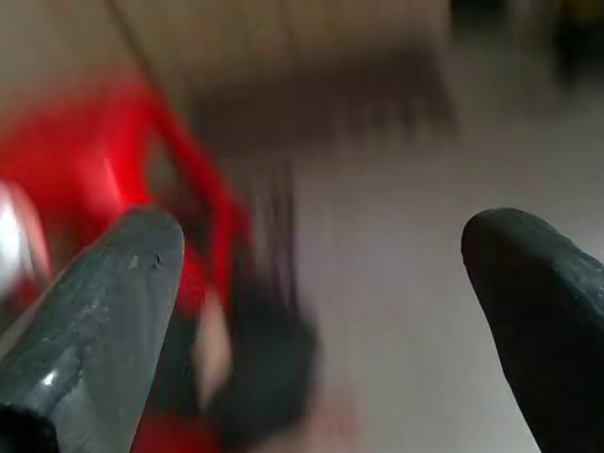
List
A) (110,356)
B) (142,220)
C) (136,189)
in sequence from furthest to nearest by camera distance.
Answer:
(136,189)
(142,220)
(110,356)

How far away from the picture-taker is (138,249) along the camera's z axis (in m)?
0.08

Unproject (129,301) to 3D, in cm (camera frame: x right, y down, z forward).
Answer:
(-2.6, 1.1, 7.0)

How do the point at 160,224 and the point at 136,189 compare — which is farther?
the point at 136,189

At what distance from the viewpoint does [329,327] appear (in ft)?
2.86

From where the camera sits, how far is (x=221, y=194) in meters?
0.90

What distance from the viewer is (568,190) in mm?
894

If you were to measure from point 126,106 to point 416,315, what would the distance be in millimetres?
613

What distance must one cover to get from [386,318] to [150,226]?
81.2 centimetres

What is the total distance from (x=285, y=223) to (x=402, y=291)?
0.30 metres

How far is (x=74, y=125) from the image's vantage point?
0.72 metres

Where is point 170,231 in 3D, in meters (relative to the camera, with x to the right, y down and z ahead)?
(-0.026, 0.001, 0.093)

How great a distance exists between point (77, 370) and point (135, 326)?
0.01m

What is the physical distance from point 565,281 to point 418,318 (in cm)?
81.4

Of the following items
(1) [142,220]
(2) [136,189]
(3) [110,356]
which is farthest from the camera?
(2) [136,189]

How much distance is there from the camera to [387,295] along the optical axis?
87.9cm

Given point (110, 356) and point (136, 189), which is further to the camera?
point (136, 189)

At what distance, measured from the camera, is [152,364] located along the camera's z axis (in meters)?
0.08

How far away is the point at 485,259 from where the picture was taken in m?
0.09

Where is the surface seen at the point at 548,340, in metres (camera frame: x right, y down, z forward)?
(0.037, 0.017, 0.071)

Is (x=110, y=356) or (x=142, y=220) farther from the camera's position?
(x=142, y=220)

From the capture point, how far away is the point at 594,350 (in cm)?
6.2
